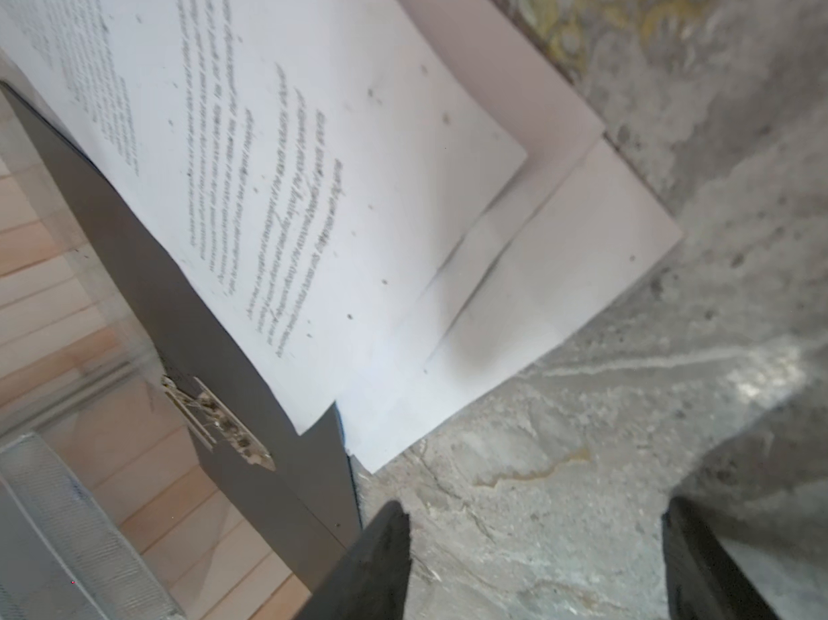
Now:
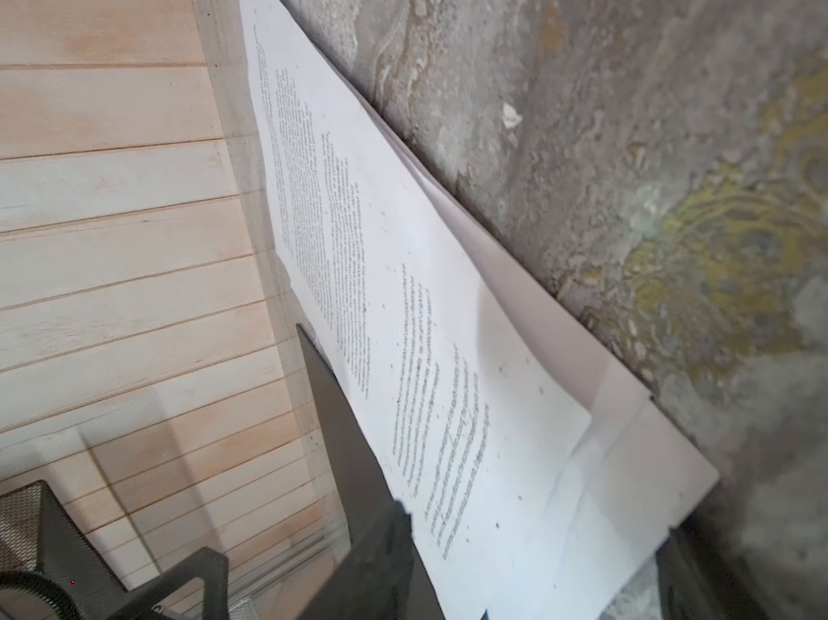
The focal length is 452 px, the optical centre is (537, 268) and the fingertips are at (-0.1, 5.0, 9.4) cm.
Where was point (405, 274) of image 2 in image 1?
out of view
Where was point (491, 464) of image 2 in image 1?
[342, 246]
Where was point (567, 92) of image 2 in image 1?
out of view
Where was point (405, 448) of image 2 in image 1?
[209, 237]
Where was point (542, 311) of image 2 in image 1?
out of view
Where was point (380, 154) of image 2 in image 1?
out of view
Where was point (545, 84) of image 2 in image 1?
out of view
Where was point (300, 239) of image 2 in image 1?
out of view
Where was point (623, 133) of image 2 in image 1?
out of view
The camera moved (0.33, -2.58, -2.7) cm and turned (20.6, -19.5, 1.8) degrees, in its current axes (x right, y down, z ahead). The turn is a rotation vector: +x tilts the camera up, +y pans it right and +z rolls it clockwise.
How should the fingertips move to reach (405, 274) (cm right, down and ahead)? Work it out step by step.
Match in image 1: out of view, so can't triangulate
Estimated depth ≈ 16.6 cm
Right of the camera = (x - centre x) · depth / focal length = (405 - 537) · 16.6 / 452 = -4.8 cm
Down from the camera = (y - centre y) · depth / focal length = (274 - 268) · 16.6 / 452 = 0.2 cm
Offset = (right, down, depth) - fingertips = (-4.8, 0.2, 16.6) - (-0.1, 5.0, 9.4) = (-4.7, -4.8, 7.2) cm
Would closing now pinch that exact spot? no
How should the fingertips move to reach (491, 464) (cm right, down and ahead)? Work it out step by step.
Match in image 1: (342, 246)
Lens distortion: small, but non-square pixels can throw off triangulation
Estimated depth ≈ 15.2 cm
Right of the camera ≈ -1.5 cm
Down from the camera ≈ 6.2 cm
Offset = (right, down, depth) - fingertips = (-1.5, 6.2, 15.2) - (-0.1, 5.0, 9.4) = (-1.4, 1.2, 5.8) cm
Would closing now pinch that exact spot? no
